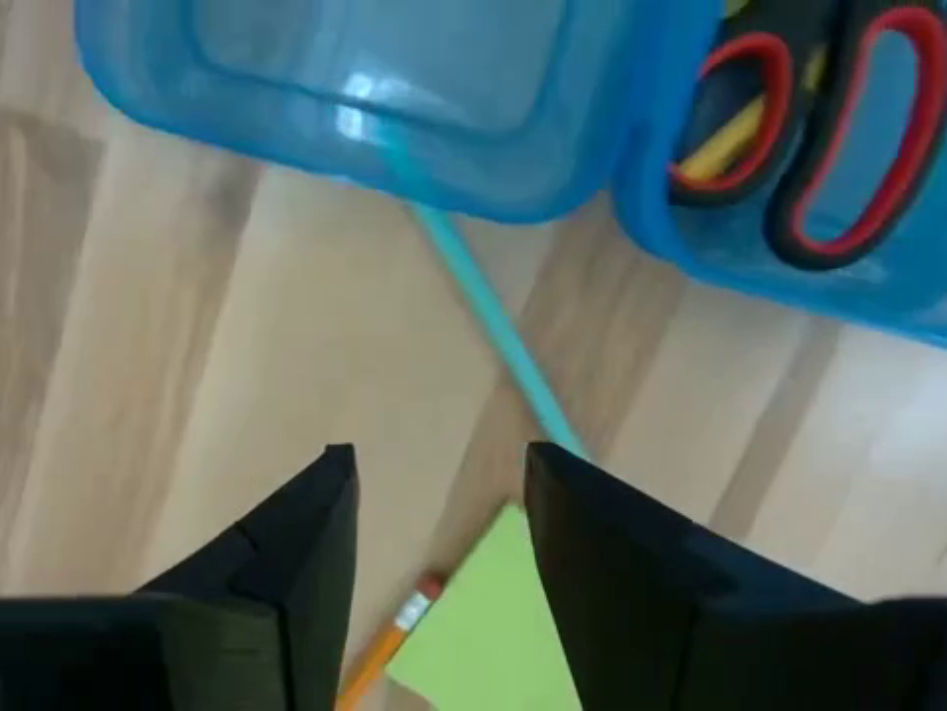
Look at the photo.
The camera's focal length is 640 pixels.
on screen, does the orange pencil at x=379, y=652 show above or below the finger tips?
In the picture, the orange pencil at x=379, y=652 is below the finger tips.
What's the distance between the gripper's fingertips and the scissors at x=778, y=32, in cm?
About 14.7 cm from the scissors at x=778, y=32.
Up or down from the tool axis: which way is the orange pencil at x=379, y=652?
Move down.
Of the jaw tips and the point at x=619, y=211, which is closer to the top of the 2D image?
The point at x=619, y=211 is closer to the top edge than the jaw tips.
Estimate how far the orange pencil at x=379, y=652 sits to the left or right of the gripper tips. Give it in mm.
12 mm to the left.
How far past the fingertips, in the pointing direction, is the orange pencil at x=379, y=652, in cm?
Something like 7.4 cm.
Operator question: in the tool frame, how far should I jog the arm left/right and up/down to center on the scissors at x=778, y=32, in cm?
Go 9.1 cm to the right and 7.9 cm up.
